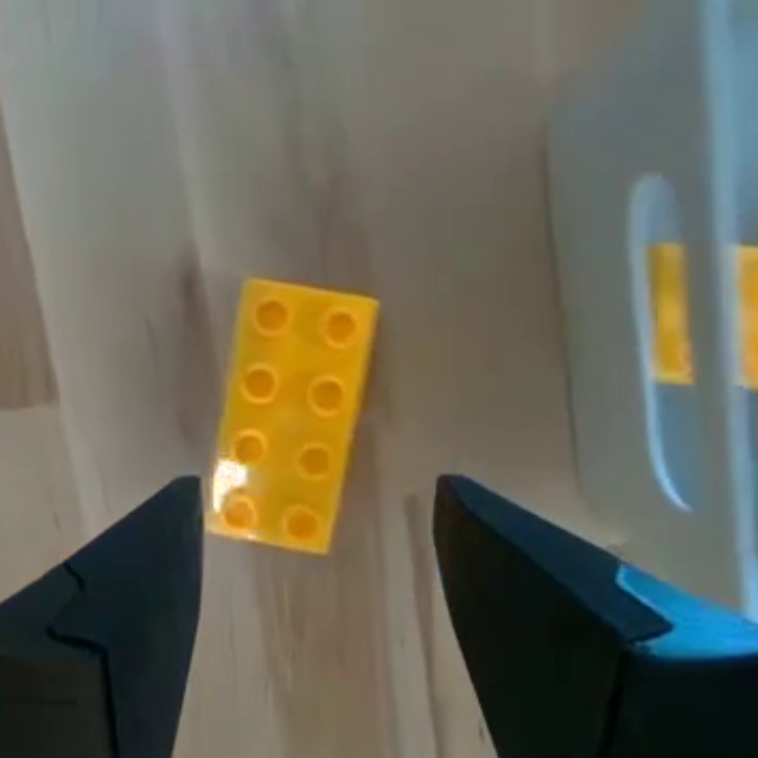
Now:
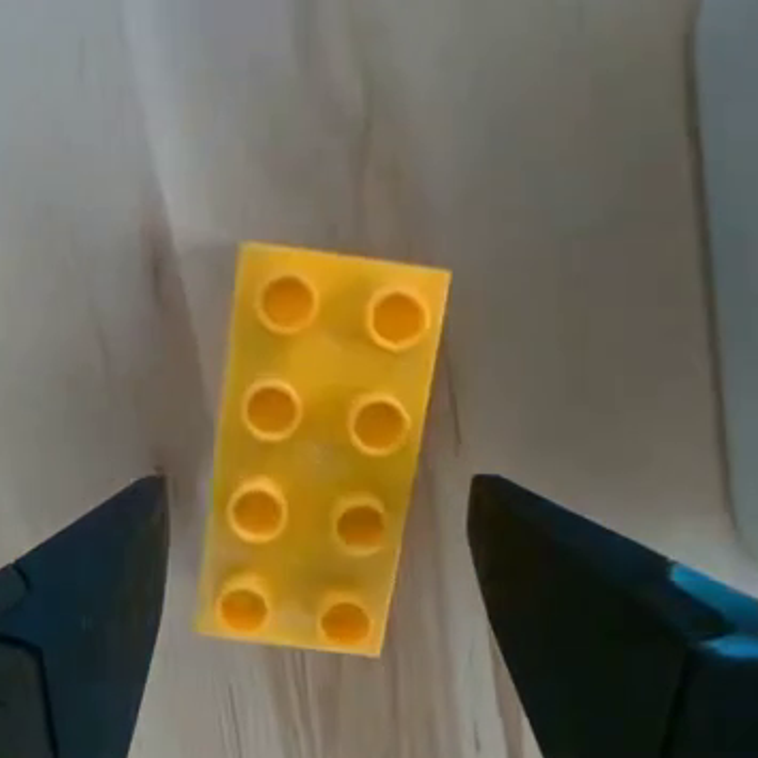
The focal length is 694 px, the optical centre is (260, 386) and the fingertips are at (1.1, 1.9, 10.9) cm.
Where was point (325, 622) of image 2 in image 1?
[289, 523]
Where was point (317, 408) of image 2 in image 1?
[289, 384]
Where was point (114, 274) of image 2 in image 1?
[160, 293]
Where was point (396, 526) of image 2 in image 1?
[338, 463]
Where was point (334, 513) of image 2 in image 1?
[298, 452]
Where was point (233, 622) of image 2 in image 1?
[231, 522]
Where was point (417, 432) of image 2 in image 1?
[352, 401]
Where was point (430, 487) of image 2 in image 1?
[366, 440]
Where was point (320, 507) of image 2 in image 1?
[289, 448]
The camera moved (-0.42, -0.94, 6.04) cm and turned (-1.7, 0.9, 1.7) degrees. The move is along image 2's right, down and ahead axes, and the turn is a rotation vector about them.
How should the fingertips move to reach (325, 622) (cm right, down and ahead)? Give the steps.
Same point in image 1: (289, 523)
Lens distortion: small
Corrected for the turn = (289, 523) rotated by (1.7, -0.9, -1.7) degrees = (282, 501)
Parallax in y = 501 - 622 = -121 px
Pixels from centre = 501 - 386 = 115 px
Depth = (focal length * move down - pixels from centre * move ahead) / parallax = (694 * (-0.94) - 115 * 6.04) / (-121) = (-652.36 - 694.6) / (-121) = -1346.96 / (-121) = 11.1 cm
Right of the camera = (x - centre x) * depth / focal length = (325 - 260) * 11.1 / 694 = 1.0 cm
Down from the camera = (y - centre y) * depth / focal length = (622 - 386) * 11.1 / 694 = 3.8 cm
Offset = (right, down, depth) - fingertips = (1.0, 3.8, 11.1) - (1.1, 1.9, 10.9) = (-0.1, 1.9, 0.2) cm
Would the fingertips close on that exact spot? no
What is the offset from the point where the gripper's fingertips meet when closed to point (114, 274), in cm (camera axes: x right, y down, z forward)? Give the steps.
Same point in image 1: (160, 293)
Lens distortion: small
Corrected for the turn = (160, 293) rotated by (1.7, -0.9, -1.7) degrees = (145, 275)
Parallax in x = 145 - 114 = 31 px
Pixels from centre = 145 - 260 = -115 px
Depth = (focal length * move right - pixels from centre * move ahead) / parallax = (694 * (-0.42) - (-115) * 6.04) / 31 = (-291.48 - (-694.6)) / 31 = 403.12 / 31 = 13.0 cm
Right of the camera = (x - centre x) * depth / focal length = (114 - 260) * 13.0 / 694 = -2.7 cm
Down from the camera = (y - centre y) * depth / focal length = (274 - 386) * 13.0 / 694 = -2.1 cm
Offset = (right, down, depth) - fingertips = (-2.7, -2.1, 13.0) - (1.1, 1.9, 10.9) = (-3.8, -4.0, 2.1) cm
Would the fingertips close on that exact spot? no
